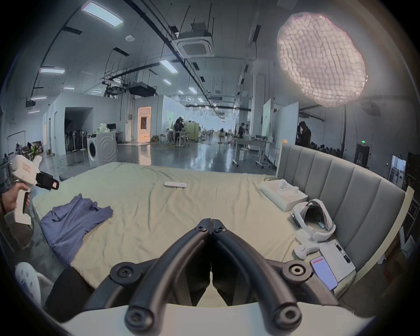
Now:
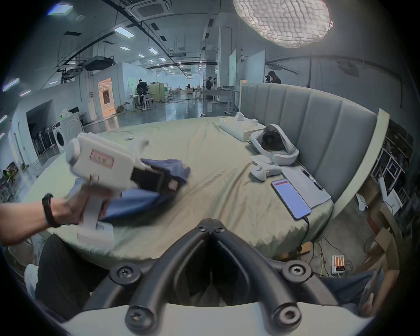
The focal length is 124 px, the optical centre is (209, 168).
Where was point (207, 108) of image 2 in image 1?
[239, 156]
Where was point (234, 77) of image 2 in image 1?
[267, 128]
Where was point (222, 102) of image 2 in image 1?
[253, 150]
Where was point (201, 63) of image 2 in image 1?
[234, 108]
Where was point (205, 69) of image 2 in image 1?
[238, 115]
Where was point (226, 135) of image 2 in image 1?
[268, 202]
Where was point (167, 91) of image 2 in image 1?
[201, 131]
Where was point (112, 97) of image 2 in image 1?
[149, 125]
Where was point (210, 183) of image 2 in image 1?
hidden
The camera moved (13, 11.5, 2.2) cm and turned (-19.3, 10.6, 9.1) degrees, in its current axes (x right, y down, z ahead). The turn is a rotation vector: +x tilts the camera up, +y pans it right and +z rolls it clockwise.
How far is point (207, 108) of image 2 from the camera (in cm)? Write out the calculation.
Match in image 1: (239, 156)
Lens distortion: small
Without the rotation = (239, 156) rotated by (19.3, -10.6, -9.1) degrees = (211, 108)
Parallax in x = 211 - 207 = 4 px, too small to triangulate
Depth by eye ~ 375.6 cm
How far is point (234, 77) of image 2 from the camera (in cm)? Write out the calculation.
Match in image 1: (267, 128)
Lens distortion: too large to triangulate
Depth by eye ~ 325.3 cm
